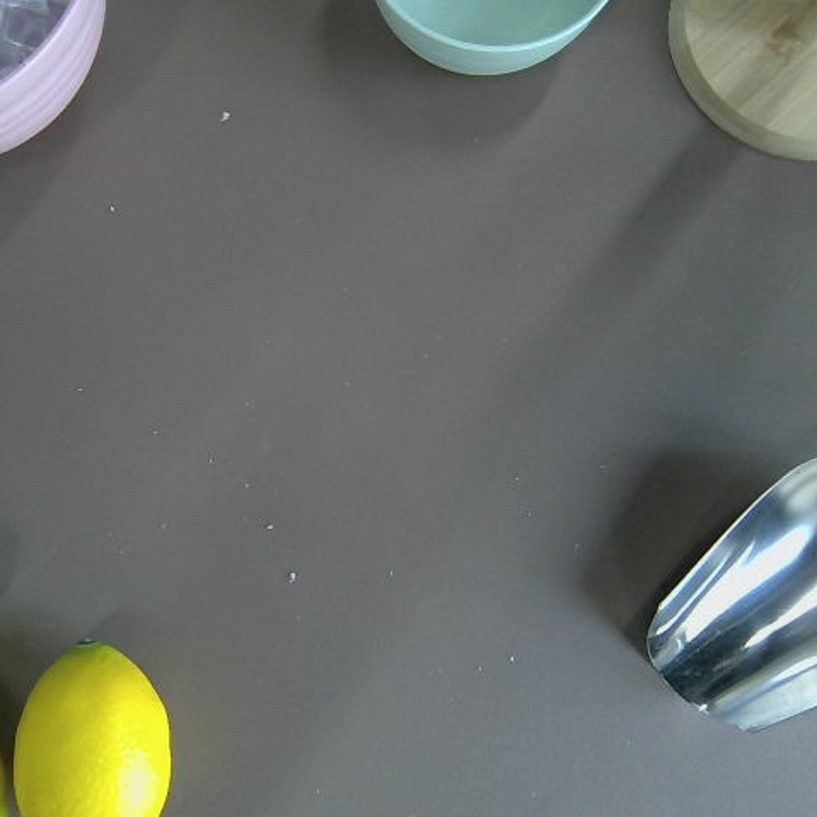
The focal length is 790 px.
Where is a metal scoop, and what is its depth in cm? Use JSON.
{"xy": [761, 637], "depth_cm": 36.8}
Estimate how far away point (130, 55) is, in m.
0.45
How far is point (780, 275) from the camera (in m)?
0.42
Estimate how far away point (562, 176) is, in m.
0.43
